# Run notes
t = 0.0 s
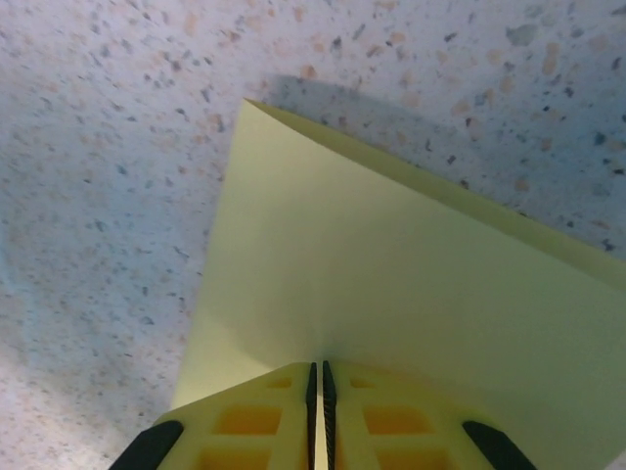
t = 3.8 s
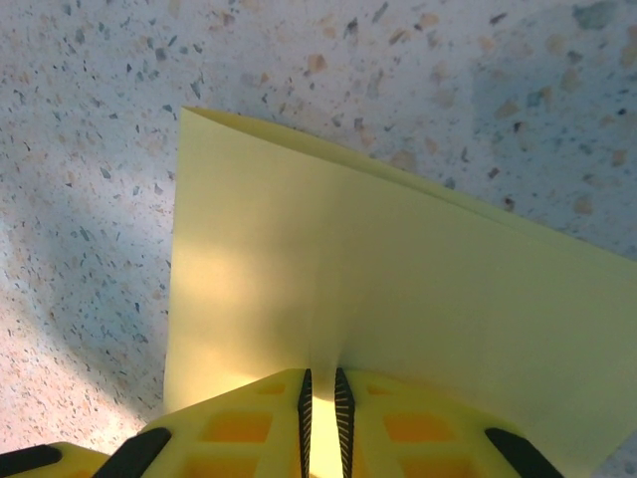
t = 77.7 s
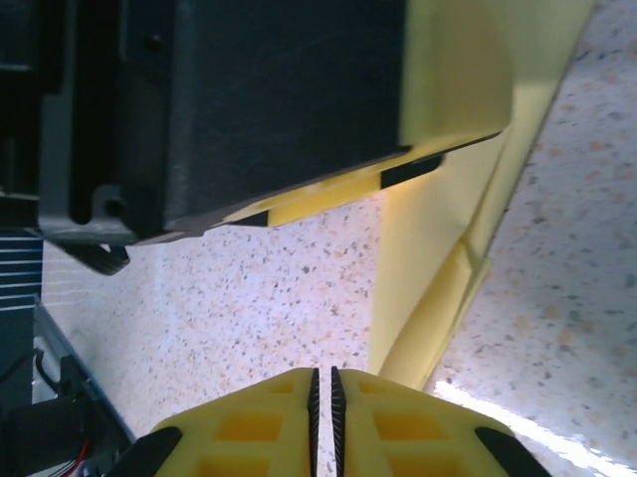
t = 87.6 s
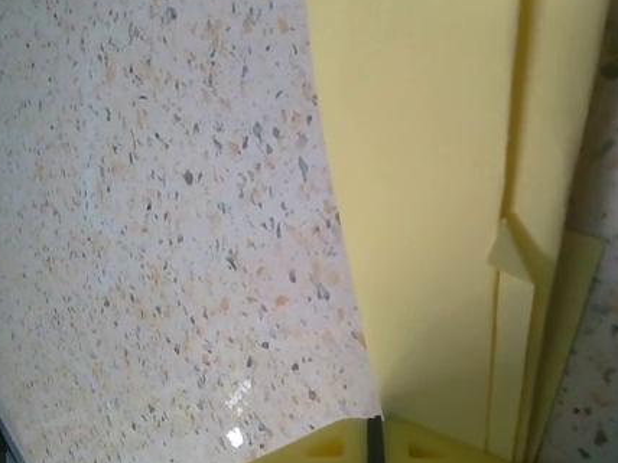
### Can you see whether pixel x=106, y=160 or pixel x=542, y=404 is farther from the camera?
Pixel x=106, y=160 is farther.

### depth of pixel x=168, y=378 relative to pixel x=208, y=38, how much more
Pixel x=168, y=378 is farther by 0.037 m.

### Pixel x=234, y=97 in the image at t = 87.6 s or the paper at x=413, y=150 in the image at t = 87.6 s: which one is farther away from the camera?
Pixel x=234, y=97 in the image at t = 87.6 s.

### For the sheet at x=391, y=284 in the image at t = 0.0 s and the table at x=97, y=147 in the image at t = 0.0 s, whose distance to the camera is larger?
The table.

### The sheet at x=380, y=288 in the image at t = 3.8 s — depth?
0.078 m from the camera.

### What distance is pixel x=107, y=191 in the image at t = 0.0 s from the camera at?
0.130 m from the camera.

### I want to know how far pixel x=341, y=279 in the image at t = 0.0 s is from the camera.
0.079 m or so.

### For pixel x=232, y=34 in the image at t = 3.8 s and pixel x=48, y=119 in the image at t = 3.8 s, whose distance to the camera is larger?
Pixel x=48, y=119 in the image at t = 3.8 s is farther.

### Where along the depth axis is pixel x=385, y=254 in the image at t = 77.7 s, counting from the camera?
0.148 m, roughly.

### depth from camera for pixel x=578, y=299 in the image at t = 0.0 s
About 0.060 m.

